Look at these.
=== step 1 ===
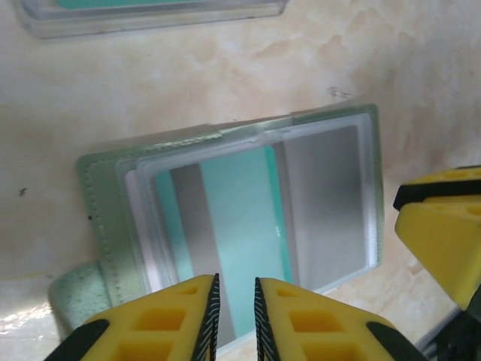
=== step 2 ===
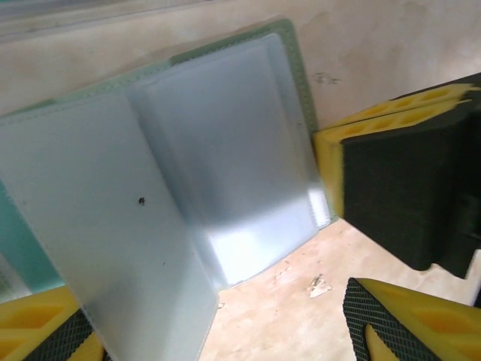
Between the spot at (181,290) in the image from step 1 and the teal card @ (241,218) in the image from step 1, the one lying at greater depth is the teal card @ (241,218) in the image from step 1.
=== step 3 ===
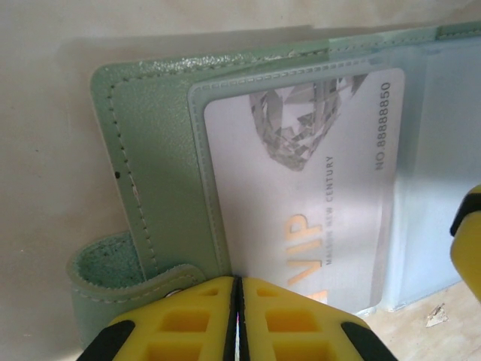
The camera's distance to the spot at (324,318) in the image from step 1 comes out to 70 mm.
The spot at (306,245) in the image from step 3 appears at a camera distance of 93 mm.
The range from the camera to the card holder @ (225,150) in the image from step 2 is 123 mm.
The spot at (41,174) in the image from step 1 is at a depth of 101 mm.
